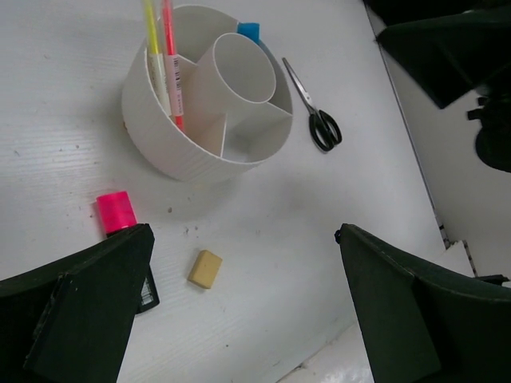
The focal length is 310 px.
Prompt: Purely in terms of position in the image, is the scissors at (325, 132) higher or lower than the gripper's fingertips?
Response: In the image, the scissors at (325, 132) appears higher than the gripper's fingertips.

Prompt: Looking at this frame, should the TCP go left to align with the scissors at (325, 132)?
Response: no

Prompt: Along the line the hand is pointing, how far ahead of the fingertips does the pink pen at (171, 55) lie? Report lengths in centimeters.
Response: Approximately 14.6cm.

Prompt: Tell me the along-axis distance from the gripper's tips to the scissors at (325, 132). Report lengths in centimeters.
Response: Estimated 29.6cm.

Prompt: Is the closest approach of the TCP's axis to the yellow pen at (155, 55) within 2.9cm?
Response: no

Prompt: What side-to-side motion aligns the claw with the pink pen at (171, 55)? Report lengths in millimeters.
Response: 58mm to the left or so.

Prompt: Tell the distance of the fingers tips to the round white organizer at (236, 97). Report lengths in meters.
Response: Roughly 0.127m.

